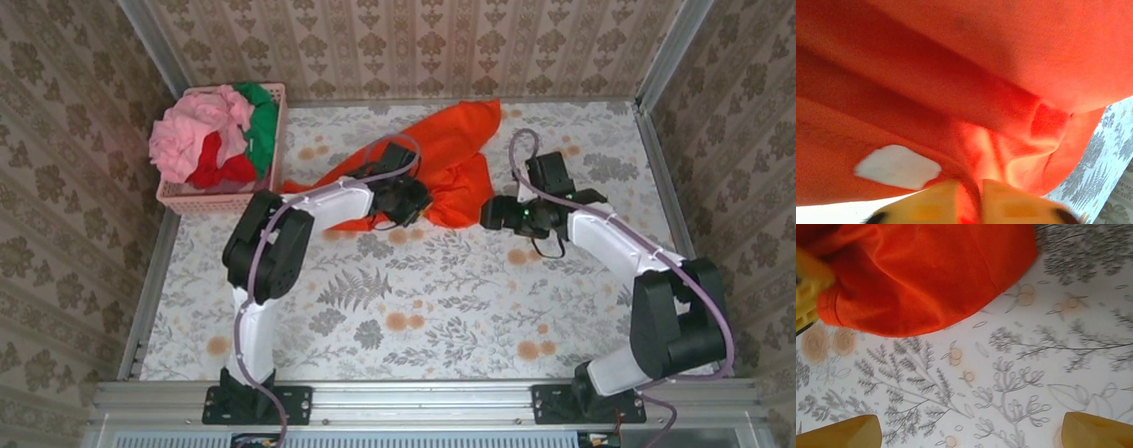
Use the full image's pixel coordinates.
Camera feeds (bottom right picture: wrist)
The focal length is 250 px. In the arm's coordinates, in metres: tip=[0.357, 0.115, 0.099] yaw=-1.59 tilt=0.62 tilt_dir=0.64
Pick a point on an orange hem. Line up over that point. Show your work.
Orange hem: pixel (928, 255)
Spot straight below the gripper: (1019, 385)
Gap right in the picture ~ -0.058 m
Gap up in the picture ~ 0.093 m
Picture right, in the arm's axes = (cos(yaw), sin(yaw)) = (cos(-1.59), sin(-1.59)) = (-0.019, -1.000)
Picture up, in the arm's axes = (-sin(yaw), cos(yaw)) = (1.000, -0.019)
Move = gap right * picture right + gap up * picture up = -0.058 * (-0.019, -1.000) + 0.093 * (1.000, -0.019) = (0.094, 0.056) m
Target = tip + move = (0.357, 0.115) + (0.094, 0.056) = (0.451, 0.171) m
Length of the move = sqrt(0.094**2 + 0.056**2) = 0.109 m
Lined up to begin with (within 0.02 m)? 0.109 >= 0.02, so no
